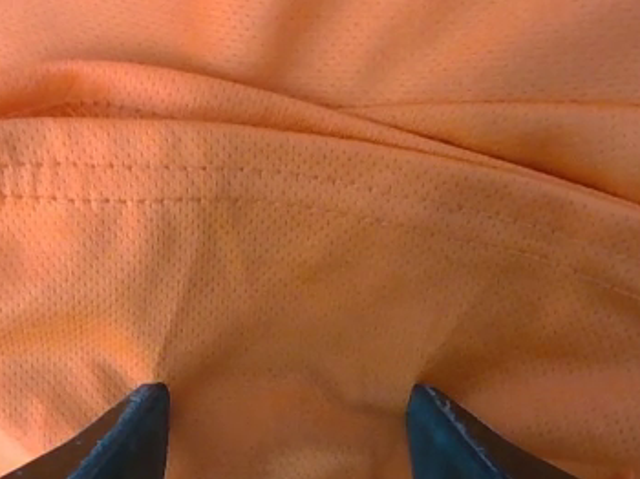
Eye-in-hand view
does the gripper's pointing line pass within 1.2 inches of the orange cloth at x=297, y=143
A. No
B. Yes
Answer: A.
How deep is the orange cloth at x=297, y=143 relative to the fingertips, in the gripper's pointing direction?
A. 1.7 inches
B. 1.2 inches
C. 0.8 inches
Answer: B.
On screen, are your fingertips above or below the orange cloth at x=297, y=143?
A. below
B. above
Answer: A.
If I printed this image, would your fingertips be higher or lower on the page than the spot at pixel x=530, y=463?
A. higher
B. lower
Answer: A.
